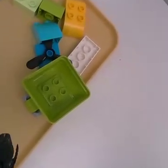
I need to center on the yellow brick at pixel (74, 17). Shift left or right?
left
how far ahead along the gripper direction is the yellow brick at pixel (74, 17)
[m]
0.220
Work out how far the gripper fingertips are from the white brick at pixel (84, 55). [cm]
20.3
